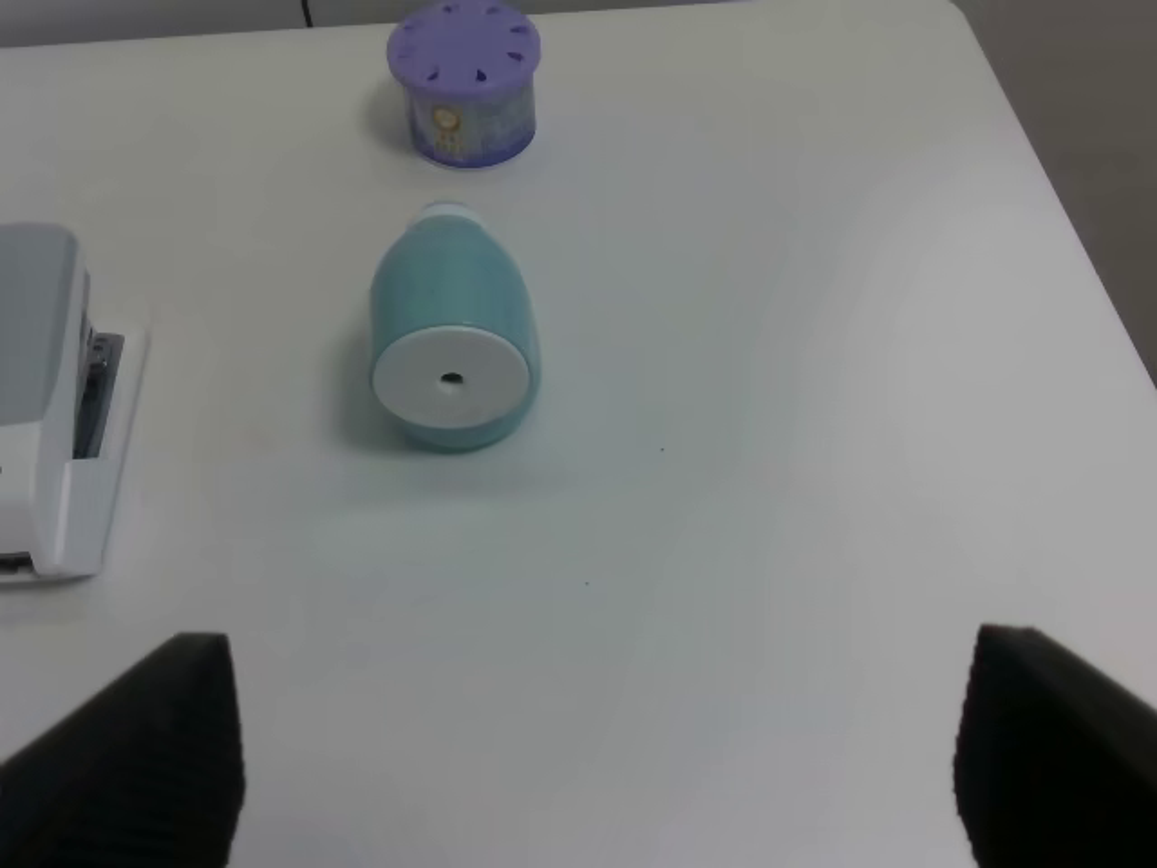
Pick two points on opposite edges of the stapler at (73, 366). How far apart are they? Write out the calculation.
True size ≈ 13.4 cm
Edge pixels: (73, 234), (73, 579)
Apparent size = 579 - 234 = 345 px
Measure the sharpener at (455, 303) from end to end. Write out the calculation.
True size ≈ 10.0 cm
Edge pixels: (455, 203), (455, 451)
Apparent size = 451 - 203 = 248 px
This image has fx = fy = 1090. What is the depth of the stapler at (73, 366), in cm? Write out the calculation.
Distance from the camera = focal length × true size / apparent size = 1090 × 13.4 / 345 = 42.3 cm
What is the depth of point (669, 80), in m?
0.615
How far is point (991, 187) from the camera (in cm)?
55.4
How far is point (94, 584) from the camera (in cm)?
42.7
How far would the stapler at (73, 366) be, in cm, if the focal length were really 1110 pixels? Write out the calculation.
Distance from the camera = focal length × true size / apparent size = 1110 × 13.4 / 345 = 43.1 cm
